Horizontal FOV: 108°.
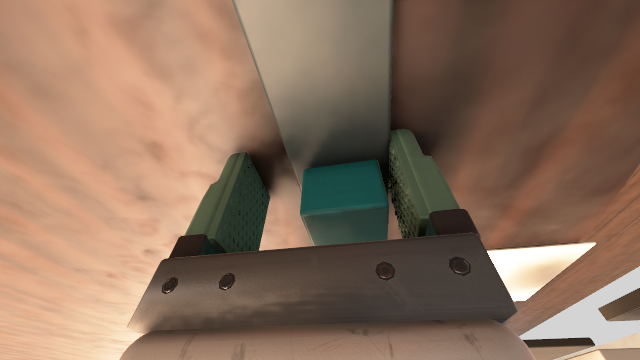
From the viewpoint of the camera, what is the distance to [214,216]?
0.094m

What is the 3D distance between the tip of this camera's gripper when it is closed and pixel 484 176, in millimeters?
94

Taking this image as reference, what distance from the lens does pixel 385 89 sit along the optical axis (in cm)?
9.1

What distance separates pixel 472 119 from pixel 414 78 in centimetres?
3.7

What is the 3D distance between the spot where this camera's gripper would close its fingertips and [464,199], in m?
0.095

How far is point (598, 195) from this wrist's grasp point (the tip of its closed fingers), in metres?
0.174

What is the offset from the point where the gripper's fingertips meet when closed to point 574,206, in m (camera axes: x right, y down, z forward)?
(0.166, 0.024, 0.022)

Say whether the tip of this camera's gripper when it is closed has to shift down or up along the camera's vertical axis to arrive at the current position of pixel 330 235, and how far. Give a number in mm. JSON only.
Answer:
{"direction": "down", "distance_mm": 33}

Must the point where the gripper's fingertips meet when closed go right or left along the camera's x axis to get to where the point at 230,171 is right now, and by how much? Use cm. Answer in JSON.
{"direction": "left", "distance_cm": 4.4}

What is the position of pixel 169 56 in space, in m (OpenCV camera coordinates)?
(-0.058, -0.048, 0.091)

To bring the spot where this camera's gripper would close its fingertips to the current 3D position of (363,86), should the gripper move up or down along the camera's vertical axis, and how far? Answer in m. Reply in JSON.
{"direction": "up", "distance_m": 0.030}

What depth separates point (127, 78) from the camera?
97mm

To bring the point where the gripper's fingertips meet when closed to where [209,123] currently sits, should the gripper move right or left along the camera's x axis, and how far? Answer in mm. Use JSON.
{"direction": "left", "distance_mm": 54}

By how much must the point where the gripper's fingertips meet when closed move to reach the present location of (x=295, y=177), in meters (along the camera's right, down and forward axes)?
(-0.015, 0.005, 0.005)

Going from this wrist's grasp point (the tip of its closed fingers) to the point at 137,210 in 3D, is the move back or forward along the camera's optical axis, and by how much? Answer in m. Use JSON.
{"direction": "forward", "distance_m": 0.029}

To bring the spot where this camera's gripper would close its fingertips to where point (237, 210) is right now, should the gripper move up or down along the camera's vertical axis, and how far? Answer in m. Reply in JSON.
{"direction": "down", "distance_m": 0.020}

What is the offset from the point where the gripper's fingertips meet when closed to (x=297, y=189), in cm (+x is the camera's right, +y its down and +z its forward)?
(-1.5, 1.2, 1.3)

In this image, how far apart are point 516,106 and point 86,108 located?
0.194 metres

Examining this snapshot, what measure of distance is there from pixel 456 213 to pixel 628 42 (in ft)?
0.312

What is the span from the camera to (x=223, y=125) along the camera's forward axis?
0.112 metres
